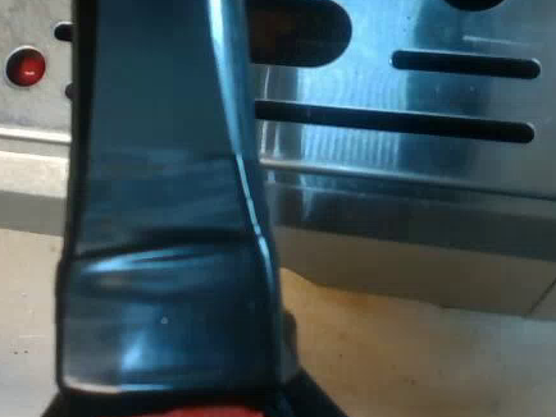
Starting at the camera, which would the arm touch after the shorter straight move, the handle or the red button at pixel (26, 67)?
the handle
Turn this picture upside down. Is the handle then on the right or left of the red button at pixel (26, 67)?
left
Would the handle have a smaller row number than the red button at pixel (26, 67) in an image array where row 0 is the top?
no
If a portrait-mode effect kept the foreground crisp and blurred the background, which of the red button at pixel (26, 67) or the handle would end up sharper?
the handle
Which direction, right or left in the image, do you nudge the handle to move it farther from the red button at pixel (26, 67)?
right
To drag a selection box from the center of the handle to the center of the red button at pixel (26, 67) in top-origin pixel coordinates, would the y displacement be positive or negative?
negative
